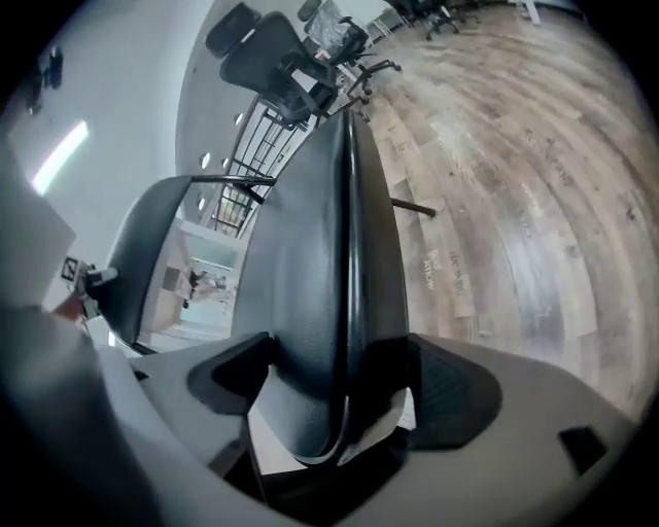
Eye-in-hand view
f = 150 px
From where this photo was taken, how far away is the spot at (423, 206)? about 46.1 centimetres
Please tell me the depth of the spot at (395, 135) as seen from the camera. about 64.6 centimetres
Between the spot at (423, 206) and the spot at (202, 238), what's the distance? about 91.2 centimetres
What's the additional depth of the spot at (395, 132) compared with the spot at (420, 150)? about 13.4 centimetres
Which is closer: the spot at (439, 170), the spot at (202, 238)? the spot at (439, 170)
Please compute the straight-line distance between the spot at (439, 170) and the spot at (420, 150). about 15.7 centimetres
